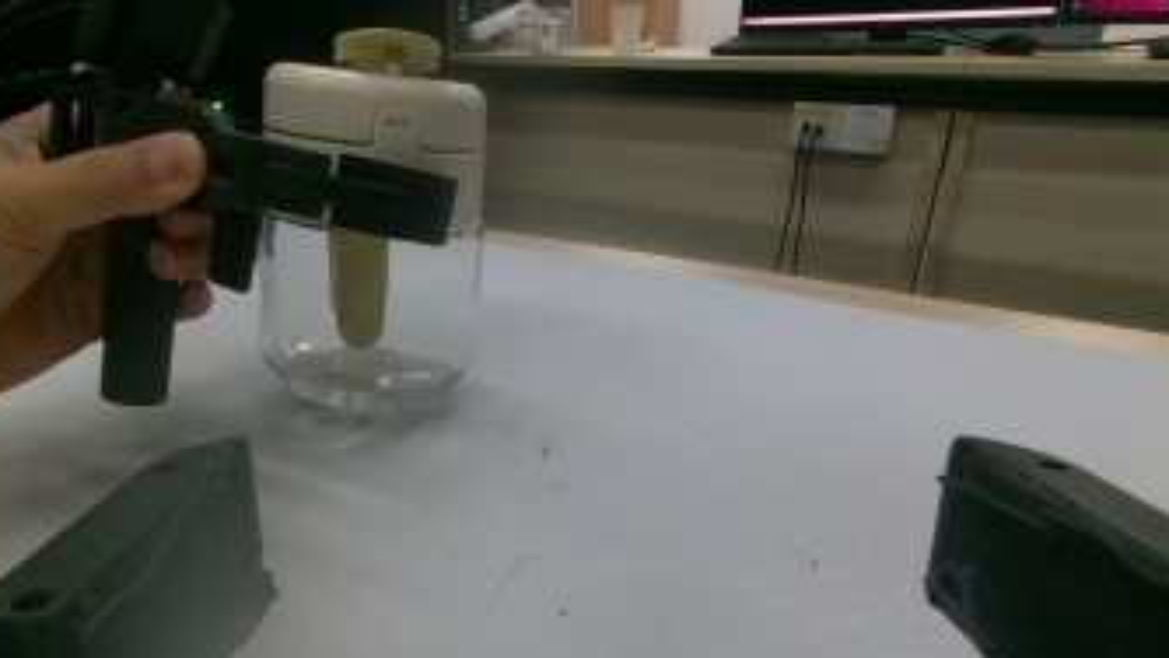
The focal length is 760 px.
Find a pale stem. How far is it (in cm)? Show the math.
Location: (358, 278)
Edges: (330, 288), (386, 288)
Apparent size = 386 - 330 = 56 px
Real size ~ 2.0 cm
Depth = focal length * real size / apparent size = 760 * 2.0 / 56 = 27.1 cm
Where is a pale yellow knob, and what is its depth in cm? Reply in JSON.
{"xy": [386, 47], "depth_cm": 24.9}
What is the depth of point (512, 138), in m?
1.662
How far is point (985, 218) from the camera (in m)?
1.291
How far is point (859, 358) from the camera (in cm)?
35.1
